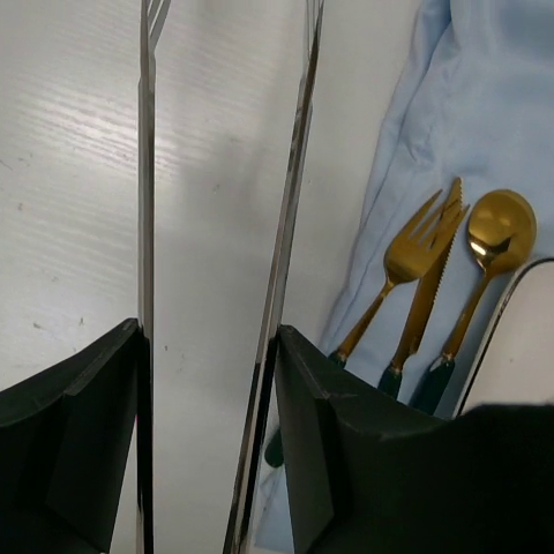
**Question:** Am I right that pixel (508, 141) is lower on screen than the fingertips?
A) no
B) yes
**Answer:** A

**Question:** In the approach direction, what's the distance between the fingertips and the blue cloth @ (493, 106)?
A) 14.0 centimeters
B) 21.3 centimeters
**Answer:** A

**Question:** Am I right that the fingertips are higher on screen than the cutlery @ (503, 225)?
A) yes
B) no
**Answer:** B

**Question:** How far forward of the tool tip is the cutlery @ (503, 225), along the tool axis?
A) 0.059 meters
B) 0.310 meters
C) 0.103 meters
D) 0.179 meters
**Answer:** C

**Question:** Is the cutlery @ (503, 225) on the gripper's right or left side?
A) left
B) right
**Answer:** B

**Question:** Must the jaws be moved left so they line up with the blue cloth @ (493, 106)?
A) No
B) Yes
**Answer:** A

